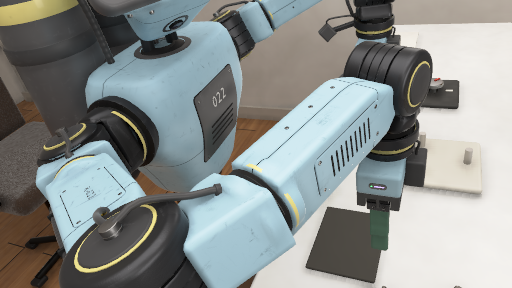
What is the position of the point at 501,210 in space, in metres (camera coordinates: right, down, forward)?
(0.494, 0.134, 0.818)

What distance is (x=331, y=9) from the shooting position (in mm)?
2177

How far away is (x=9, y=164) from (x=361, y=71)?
1679mm

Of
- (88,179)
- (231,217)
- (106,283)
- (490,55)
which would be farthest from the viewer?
(490,55)

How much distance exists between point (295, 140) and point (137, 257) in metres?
0.149

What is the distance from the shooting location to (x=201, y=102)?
2.217 ft

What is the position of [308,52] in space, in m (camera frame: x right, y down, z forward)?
(0.307, -0.535, 2.374)

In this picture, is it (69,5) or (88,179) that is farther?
(69,5)

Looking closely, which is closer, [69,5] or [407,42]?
[69,5]

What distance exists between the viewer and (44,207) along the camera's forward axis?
2.302 meters

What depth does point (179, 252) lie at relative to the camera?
0.887 ft

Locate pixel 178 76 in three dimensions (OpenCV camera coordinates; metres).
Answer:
(-0.120, -0.105, 0.631)

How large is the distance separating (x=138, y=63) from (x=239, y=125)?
2036mm

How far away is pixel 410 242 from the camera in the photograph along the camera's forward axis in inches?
31.07

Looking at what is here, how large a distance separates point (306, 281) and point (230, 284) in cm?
49.9

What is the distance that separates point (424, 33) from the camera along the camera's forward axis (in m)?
1.602

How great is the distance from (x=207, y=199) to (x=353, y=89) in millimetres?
164

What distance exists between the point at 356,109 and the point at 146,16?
336 millimetres

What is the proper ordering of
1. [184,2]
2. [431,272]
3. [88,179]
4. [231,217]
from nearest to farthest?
1. [231,217]
2. [88,179]
3. [184,2]
4. [431,272]

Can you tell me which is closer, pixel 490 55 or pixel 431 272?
pixel 431 272

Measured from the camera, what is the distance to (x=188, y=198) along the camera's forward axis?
0.993 feet

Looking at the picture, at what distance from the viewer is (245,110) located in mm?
2720

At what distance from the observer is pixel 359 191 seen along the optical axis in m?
0.452
